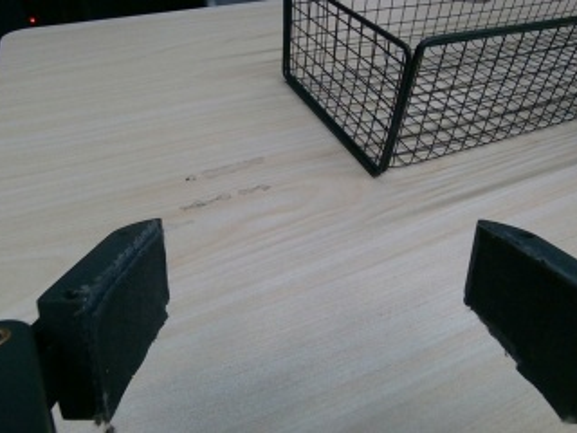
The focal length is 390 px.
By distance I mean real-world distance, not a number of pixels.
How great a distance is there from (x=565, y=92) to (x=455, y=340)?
0.845ft

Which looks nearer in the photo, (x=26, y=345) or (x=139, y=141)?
(x=26, y=345)

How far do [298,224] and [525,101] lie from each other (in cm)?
23.0

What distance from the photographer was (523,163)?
0.844ft

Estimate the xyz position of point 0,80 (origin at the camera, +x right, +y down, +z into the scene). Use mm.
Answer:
(-251, -119, 332)

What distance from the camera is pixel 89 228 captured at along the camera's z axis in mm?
210

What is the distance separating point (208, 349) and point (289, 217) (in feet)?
0.281

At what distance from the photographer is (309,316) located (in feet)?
0.573

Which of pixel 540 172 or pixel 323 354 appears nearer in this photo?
pixel 323 354

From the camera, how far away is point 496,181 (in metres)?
0.244

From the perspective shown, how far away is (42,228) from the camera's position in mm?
209

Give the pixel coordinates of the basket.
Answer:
(388, 100)

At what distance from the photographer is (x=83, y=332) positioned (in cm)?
6.2

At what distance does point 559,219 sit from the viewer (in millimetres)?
220

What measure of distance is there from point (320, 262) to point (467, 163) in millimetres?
131

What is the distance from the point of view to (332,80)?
302mm

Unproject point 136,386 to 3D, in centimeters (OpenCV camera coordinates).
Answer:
(-6.0, 6.7, 15.1)

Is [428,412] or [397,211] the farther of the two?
[397,211]
